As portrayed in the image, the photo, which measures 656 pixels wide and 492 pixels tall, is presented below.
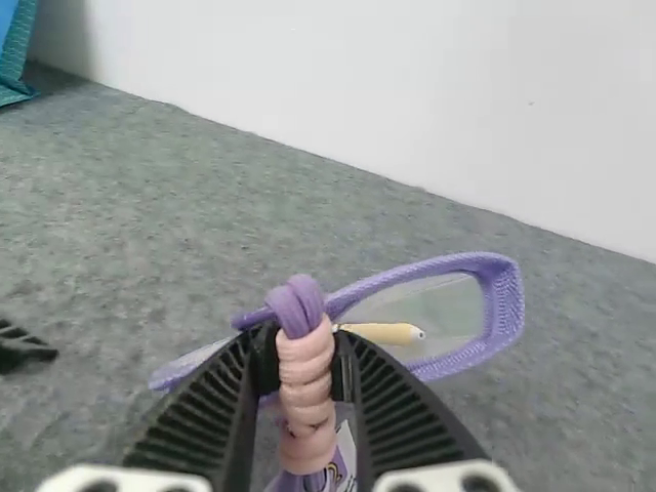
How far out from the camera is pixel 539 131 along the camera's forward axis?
0.483 m

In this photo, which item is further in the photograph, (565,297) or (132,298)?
(565,297)

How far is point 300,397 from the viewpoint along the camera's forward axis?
0.374 ft

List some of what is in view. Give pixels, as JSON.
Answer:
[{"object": "pencil-like stick", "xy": [381, 330]}]

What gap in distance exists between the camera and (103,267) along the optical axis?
1.199ft

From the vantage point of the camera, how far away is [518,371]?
36.9cm

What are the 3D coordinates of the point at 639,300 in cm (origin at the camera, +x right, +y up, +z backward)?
(30.5, -5.5, -47.0)

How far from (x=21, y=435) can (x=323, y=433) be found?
23.3cm

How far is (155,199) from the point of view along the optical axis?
0.439 m

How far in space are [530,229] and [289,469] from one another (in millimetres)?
474

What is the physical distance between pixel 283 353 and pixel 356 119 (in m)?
0.451

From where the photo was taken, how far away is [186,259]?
38.9 cm

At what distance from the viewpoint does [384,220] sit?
48.7 cm

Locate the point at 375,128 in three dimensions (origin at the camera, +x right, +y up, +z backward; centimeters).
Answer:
(4.3, 13.5, -52.7)

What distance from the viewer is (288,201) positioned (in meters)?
0.479

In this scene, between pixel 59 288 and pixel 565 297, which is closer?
pixel 59 288

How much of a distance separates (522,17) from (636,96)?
134 mm

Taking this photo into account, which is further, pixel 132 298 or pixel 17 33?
pixel 17 33
